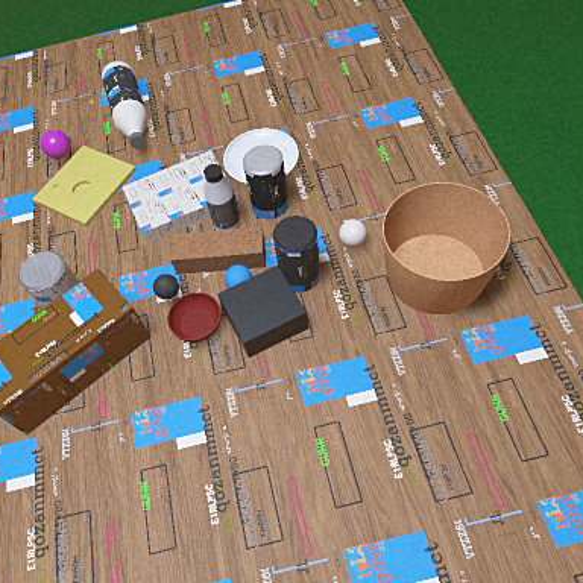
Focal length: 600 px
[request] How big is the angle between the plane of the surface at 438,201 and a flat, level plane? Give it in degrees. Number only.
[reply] 84
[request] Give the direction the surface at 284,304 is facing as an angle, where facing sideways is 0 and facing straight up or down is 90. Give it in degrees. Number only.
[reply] 90
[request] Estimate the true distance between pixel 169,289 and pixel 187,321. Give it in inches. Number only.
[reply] 2.3
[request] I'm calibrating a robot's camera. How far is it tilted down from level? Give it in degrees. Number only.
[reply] 58
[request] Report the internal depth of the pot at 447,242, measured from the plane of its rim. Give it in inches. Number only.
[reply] 4.4
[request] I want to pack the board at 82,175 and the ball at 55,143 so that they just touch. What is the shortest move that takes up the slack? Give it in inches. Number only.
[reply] 0.5
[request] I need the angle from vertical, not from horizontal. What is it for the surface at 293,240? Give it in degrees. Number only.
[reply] 88
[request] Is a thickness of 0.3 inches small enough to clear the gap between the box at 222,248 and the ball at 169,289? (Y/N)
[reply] Y
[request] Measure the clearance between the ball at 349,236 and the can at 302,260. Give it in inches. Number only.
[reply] 2.2
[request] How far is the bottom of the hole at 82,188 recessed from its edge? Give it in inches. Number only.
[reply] 0.3
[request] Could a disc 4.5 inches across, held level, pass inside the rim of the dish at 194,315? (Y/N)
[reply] N
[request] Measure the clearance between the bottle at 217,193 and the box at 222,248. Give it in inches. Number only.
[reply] 1.0
